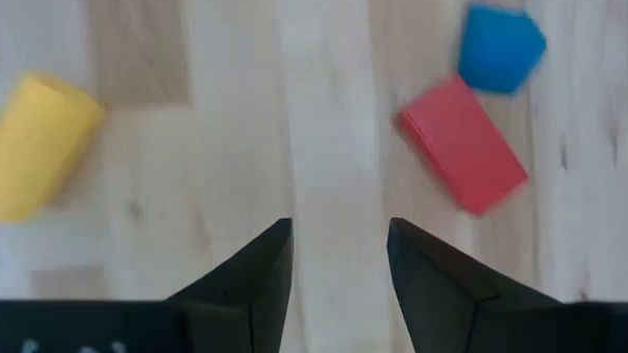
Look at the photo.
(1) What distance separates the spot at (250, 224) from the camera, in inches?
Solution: Approx. 6.5in.
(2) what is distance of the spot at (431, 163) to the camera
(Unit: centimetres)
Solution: Approx. 16.0cm.
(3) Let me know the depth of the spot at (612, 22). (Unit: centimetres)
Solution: Approx. 15.9cm.
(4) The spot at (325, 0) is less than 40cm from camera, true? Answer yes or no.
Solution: Yes.
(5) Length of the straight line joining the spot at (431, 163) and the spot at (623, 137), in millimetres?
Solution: Approx. 95mm.
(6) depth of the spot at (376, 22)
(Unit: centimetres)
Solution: Approx. 15.8cm.
